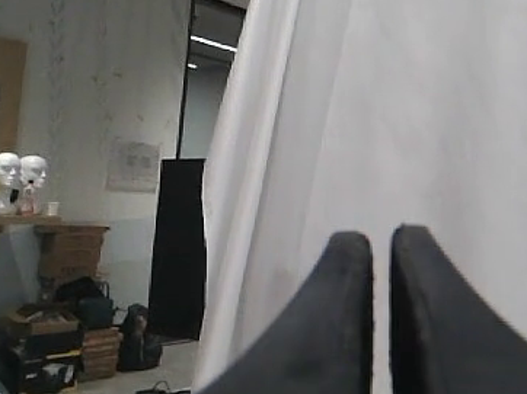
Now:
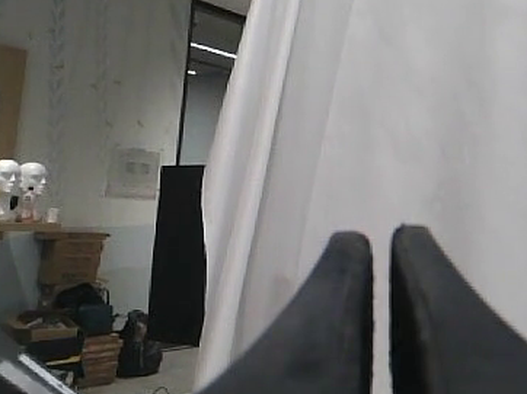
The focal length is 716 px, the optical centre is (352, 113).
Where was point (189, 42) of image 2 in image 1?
[190, 36]
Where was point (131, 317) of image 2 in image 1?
[131, 311]
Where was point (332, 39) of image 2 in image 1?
[332, 33]
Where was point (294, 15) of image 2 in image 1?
[294, 8]
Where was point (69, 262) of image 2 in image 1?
[69, 255]
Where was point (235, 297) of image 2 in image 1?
[234, 290]
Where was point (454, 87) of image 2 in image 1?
[455, 81]
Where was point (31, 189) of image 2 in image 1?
[31, 182]
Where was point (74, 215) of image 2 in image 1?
[75, 209]
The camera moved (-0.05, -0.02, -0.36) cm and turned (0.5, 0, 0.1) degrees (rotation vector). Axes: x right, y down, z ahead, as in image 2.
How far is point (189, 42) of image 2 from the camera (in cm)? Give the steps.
In image 1: (190, 36)
Lens distortion: small
Without the rotation = (190, 36) rotated by (-0.5, 0, -0.1) degrees = (190, 43)
Disparity in x = 190 - 189 = 1 px, too small to triangulate
Estimated depth ≈ 568.6 cm
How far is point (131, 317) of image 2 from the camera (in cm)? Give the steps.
In image 1: (131, 311)
Lens distortion: small
Without the rotation = (131, 311) rotated by (-0.5, 0, -0.1) degrees = (131, 318)
Disparity in y = 318 - 317 = 1 px, too small to triangulate
Estimated depth ≈ 473.0 cm
